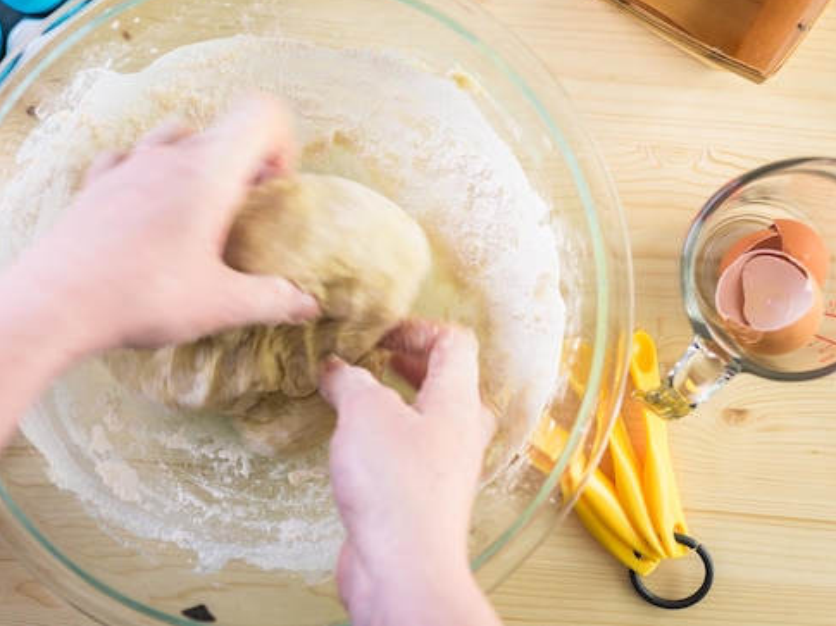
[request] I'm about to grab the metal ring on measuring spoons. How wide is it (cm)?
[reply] I'd say 3.5 cm.
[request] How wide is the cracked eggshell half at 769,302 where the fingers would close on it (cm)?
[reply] 4.4 cm, roughly.
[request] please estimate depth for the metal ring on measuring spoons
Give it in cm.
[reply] I'd say 51.9 cm.
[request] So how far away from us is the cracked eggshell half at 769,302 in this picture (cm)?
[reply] Roughly 50.8 cm.
